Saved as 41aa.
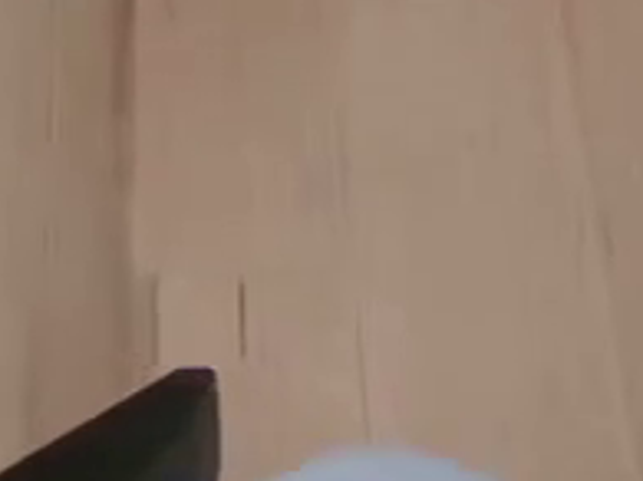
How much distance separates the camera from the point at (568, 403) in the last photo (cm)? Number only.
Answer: 19.8
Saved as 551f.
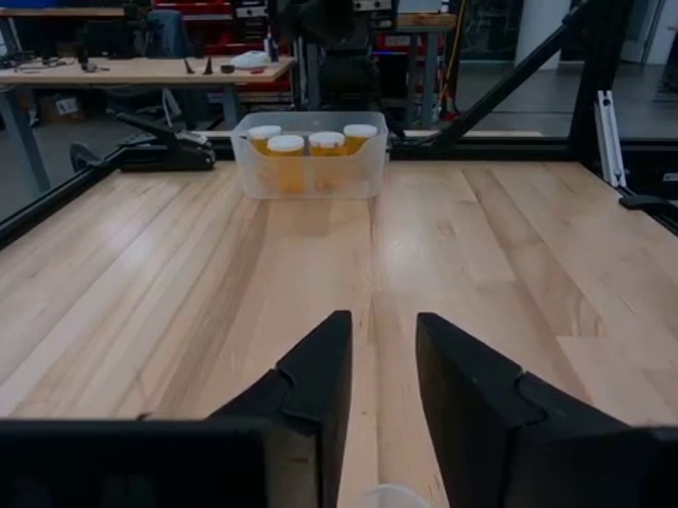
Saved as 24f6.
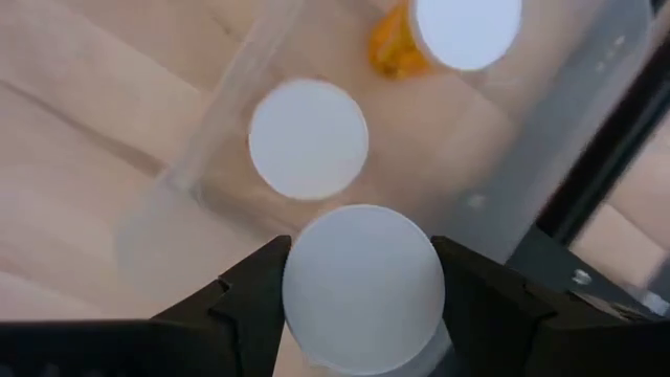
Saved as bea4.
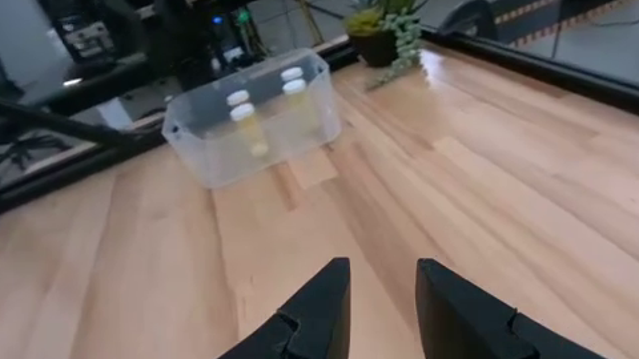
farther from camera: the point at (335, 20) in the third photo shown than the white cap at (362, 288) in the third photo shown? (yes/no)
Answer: yes
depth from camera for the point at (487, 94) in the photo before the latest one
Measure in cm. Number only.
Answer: 21.3
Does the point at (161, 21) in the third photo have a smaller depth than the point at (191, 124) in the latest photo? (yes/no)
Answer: yes
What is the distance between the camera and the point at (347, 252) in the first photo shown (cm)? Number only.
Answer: 21.0
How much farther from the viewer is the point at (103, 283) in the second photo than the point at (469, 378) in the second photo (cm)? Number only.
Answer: 35.6
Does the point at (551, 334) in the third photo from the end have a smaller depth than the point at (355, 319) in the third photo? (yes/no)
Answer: no
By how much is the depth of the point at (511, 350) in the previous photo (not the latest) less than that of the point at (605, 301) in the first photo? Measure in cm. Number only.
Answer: 13.9
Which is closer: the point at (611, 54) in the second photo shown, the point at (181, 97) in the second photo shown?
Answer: point at (611, 54) in the second photo shown
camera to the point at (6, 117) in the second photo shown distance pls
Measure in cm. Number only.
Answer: 251.3
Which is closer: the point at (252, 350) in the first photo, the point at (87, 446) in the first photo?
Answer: point at (87, 446) in the first photo
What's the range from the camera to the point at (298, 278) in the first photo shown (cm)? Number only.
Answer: 20.8
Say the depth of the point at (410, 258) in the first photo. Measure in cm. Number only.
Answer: 21.0
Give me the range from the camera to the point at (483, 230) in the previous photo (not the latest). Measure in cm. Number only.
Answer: 23.6
